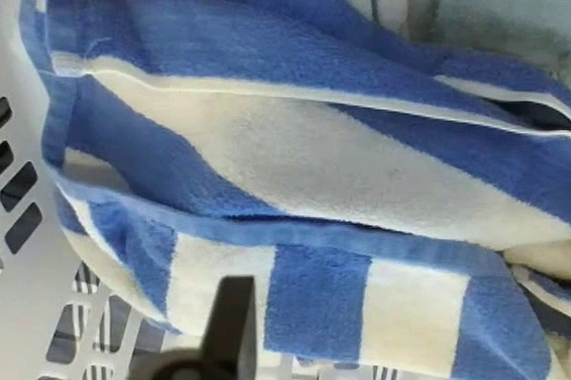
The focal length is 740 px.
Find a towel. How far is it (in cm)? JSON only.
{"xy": [295, 150], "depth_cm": 43.8}
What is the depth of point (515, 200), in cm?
45.6
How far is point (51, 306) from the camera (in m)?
0.592
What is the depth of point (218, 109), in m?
0.439
